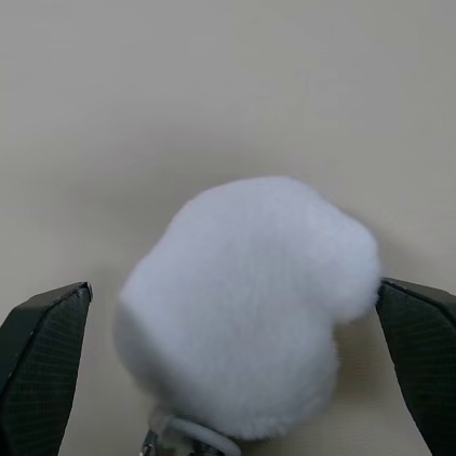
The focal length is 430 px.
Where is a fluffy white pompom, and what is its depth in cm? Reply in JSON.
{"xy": [250, 297], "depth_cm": 9.5}
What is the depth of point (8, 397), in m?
0.06
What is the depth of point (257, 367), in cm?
9.2
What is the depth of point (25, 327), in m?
0.07
